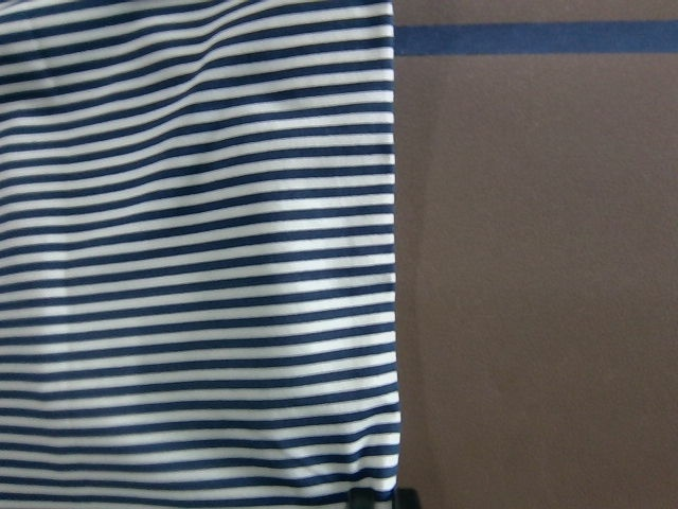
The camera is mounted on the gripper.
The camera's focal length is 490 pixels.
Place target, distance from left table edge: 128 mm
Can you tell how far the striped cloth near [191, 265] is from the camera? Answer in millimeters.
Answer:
about 164 millimeters
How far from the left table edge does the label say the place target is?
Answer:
The label puts the place target 128 mm from the left table edge.
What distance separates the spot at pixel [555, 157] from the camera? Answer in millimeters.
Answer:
about 157 millimeters
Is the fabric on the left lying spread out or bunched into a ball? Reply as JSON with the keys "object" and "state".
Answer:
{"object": "fabric", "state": "spread out"}
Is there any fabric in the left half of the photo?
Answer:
Yes, fabric covers the left half of the photo.
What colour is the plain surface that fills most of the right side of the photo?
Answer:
Greyish brown
